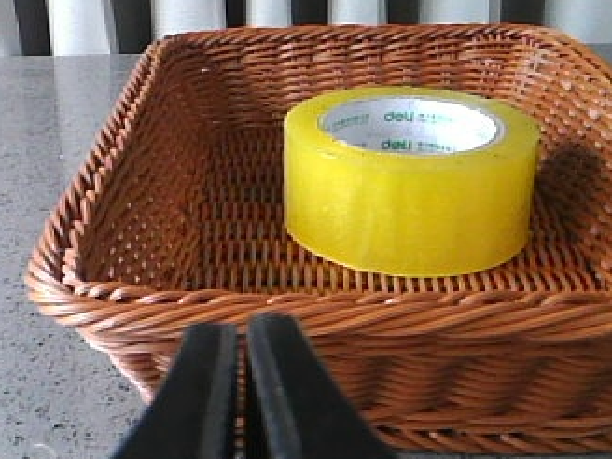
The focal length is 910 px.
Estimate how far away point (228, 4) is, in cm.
78.4
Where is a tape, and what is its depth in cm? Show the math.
Pixel: (409, 180)
Opposite edges: (284, 180), (532, 180)
Apparent size = 532 − 284 = 248 px
Real size ≈ 10.5 cm
Depth = focal length × real size / apparent size = 910 × 10.5 / 248 = 38.5 cm
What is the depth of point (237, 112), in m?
0.556
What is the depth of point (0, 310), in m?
0.386
